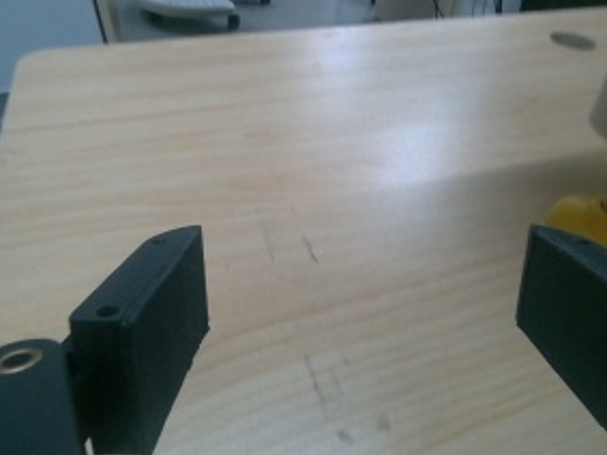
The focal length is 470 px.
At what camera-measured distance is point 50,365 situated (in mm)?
63

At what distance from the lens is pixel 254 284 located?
9.29 inches

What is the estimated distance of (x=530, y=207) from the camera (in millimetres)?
291

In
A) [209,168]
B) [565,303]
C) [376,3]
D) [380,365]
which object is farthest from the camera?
[376,3]

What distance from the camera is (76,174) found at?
0.292m

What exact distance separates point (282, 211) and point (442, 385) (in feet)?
0.433

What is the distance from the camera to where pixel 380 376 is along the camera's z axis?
0.202 meters

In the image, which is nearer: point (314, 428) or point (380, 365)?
point (314, 428)

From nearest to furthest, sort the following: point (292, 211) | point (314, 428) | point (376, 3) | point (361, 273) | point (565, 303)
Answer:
1. point (565, 303)
2. point (314, 428)
3. point (361, 273)
4. point (292, 211)
5. point (376, 3)

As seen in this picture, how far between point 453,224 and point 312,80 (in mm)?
195

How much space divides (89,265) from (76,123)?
143mm

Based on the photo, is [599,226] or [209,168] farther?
[209,168]

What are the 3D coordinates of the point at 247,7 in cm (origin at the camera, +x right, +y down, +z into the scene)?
(-24.9, -98.8, 209.9)

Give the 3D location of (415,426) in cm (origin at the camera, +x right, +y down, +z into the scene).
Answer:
(4.5, 8.0, 18.7)

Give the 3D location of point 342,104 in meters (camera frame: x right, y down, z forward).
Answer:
(0.031, -0.099, 0.373)

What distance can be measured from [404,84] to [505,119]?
0.090 meters

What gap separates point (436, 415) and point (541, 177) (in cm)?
20.1

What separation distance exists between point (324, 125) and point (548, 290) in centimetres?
27.6

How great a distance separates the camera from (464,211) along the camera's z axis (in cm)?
28.6

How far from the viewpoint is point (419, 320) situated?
225mm

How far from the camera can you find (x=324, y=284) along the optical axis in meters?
0.238

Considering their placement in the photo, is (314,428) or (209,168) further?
(209,168)

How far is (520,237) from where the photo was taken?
0.271 m
